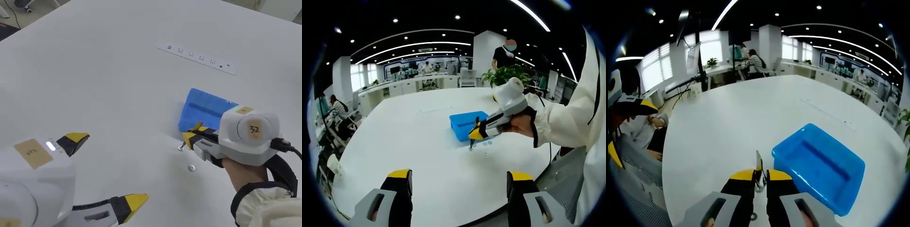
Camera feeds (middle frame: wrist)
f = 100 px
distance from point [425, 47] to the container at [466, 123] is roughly 230.1 in
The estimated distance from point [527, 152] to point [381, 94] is 159.8 in.
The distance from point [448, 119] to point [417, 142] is 7.9 in.
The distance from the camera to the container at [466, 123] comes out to 18.1 in.
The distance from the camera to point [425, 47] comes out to 160.8 in.
